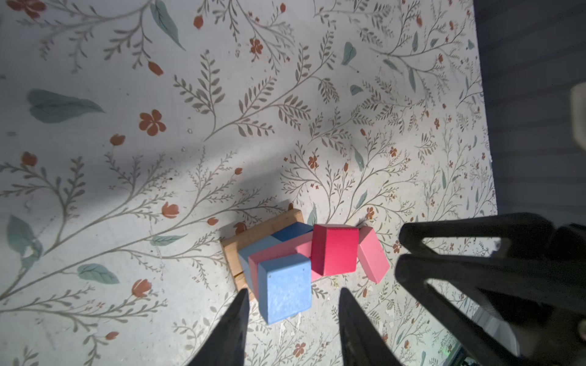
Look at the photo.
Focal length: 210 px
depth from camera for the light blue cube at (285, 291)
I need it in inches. 4.7 inches
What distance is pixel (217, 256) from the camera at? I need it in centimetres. 17.2 centimetres
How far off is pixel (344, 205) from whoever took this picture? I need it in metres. 0.244 metres
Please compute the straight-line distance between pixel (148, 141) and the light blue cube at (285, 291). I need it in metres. 0.135 metres
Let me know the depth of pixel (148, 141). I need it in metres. 0.147 metres
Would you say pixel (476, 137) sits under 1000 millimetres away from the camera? yes
